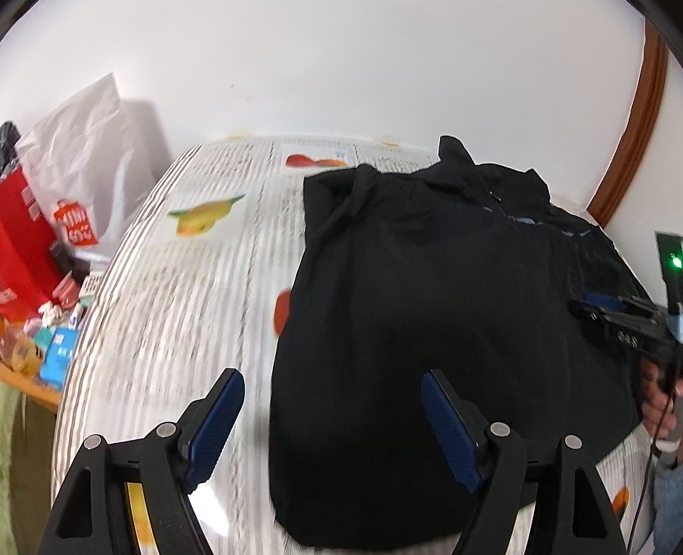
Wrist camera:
The distance between the lens and the black zip jacket at pixel column 433, row 292 is 19 cm.
The segment joining the point at column 393, row 64 and the black zip jacket at pixel column 433, row 292 has a length of 37 cm.
Of the point at column 490, row 124 and the table at pixel column 187, row 301, the one farther from the camera is the point at column 490, row 124.
Relative to the camera, the point at column 393, row 64 sits at a depth of 34 cm.
The distance of the point at column 490, row 124 from the table at pixel column 187, row 301 is about 53 cm.
Along the camera's viewing axis, the point at column 115, row 224 is 33 cm out.
